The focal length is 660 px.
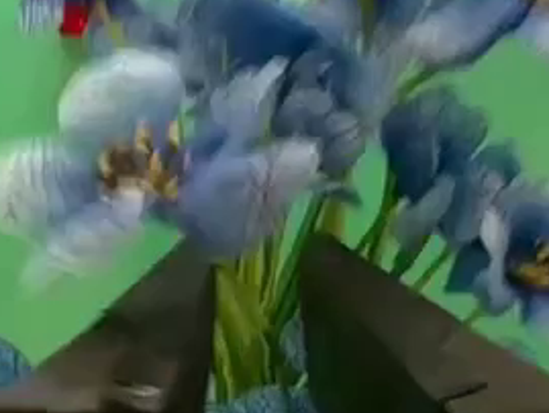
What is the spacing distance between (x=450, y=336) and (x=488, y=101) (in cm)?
44.1

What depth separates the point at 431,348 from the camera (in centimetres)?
7.0

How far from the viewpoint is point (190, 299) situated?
0.260 ft

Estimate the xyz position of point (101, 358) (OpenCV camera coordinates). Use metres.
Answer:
(-0.017, 0.015, 0.064)

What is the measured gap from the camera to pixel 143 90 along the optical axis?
116 mm

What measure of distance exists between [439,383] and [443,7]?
0.303ft

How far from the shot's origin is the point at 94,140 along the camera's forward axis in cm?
11.4

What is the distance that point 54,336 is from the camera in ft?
1.17

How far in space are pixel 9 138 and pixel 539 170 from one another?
352 millimetres

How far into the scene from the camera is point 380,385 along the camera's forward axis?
6.9cm

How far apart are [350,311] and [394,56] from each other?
7.3cm

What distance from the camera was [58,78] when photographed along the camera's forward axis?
17.84 inches

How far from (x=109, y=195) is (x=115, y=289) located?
10.88 inches

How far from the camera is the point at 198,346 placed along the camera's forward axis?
8.0 cm

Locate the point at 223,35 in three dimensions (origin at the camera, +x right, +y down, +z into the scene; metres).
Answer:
(-0.010, -0.033, 0.125)

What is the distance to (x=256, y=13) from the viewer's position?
0.12m

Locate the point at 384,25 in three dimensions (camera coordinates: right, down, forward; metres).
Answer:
(0.022, -0.037, 0.135)

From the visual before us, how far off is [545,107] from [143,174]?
434 mm
